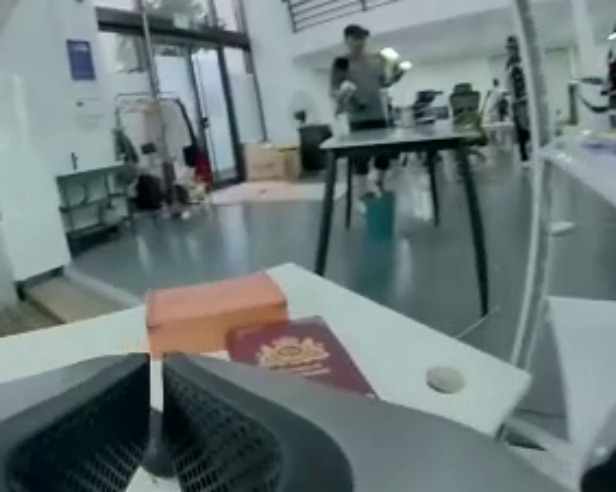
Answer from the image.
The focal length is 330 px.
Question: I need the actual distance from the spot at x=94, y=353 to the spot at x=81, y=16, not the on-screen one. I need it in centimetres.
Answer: about 366.5cm

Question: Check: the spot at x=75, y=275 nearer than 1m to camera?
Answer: no

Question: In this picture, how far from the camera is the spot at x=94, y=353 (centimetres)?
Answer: about 51.9cm

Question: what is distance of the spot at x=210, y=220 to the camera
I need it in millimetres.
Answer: about 3322mm

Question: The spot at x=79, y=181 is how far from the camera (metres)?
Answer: about 2.487m

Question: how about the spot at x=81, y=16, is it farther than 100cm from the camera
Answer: yes

